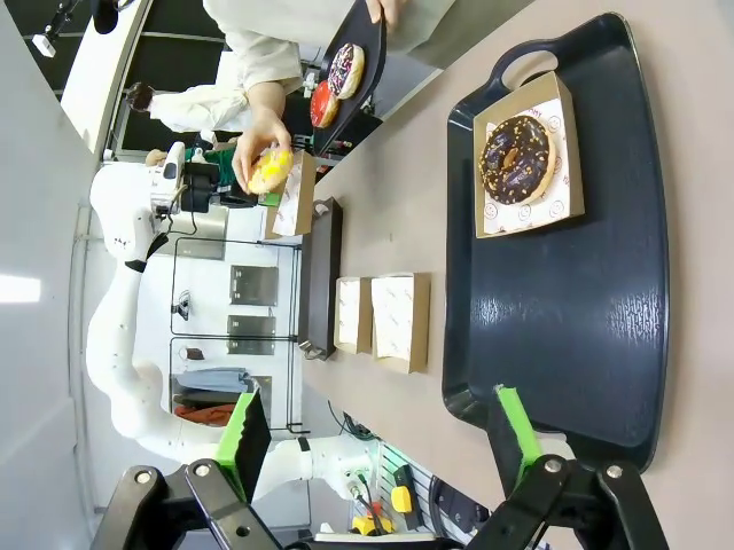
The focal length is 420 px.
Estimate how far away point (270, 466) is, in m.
0.963
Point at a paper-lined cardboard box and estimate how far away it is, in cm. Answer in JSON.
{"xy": [352, 315], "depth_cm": 82.0}
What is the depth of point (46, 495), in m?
2.175
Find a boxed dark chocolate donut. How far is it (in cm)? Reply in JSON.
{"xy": [529, 188], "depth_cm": 36.2}
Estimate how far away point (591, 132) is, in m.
0.324
